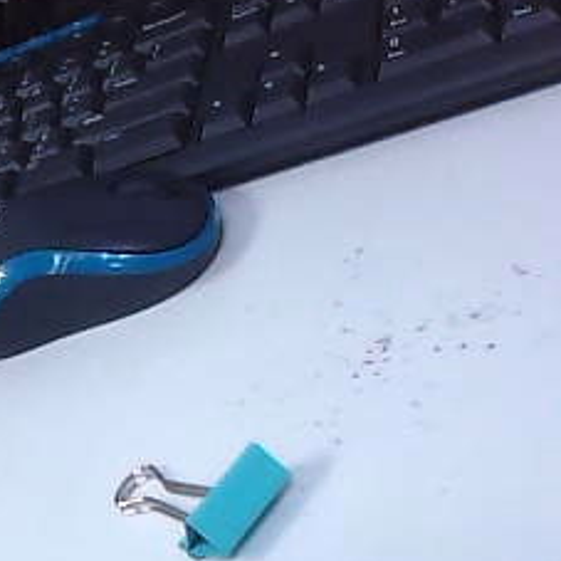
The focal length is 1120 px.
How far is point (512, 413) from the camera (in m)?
0.243
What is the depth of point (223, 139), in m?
0.376
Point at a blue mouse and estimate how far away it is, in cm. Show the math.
Location: (77, 255)
Opposite edges: (50, 189), (97, 321)
Size in the image = sqrt((97 - 50)**2 + (321 - 189)**2) = 140 px
Actual size ~ 4.6 cm
Distance = focal length * actual size / size in the image = 1120 * 4.6 / 140 = 36.8 cm
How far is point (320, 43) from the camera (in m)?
0.385
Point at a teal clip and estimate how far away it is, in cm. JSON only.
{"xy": [236, 502], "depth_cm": 24.5}
